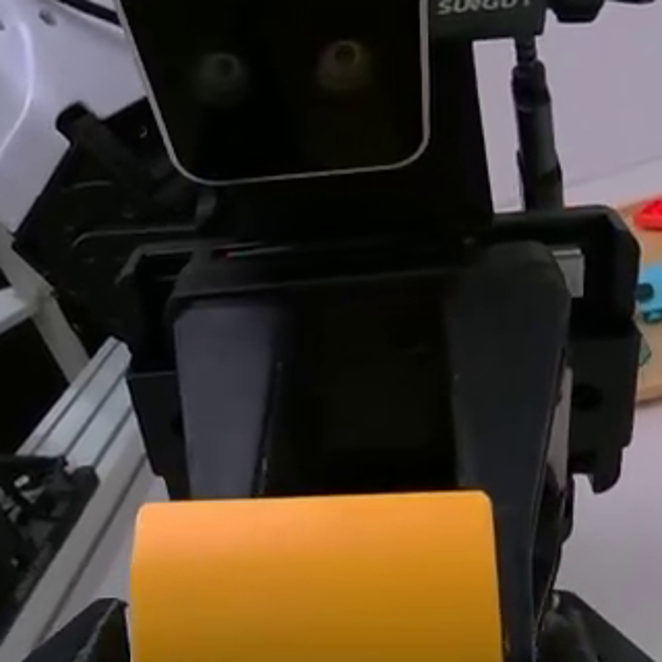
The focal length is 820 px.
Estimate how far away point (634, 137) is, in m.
0.764
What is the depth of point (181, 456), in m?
0.172
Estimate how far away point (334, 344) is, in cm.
13.9
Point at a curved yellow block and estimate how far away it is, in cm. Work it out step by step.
Pixel: (317, 634)
Opposite edges: (133, 646), (499, 635)
Apparent size = √((499 - 133)² + (646 - 635)²) = 366 px
True size ≈ 3.6 cm
Distance from the camera = focal length × true size / apparent size = 820 × 3.6 / 366 = 8.1 cm
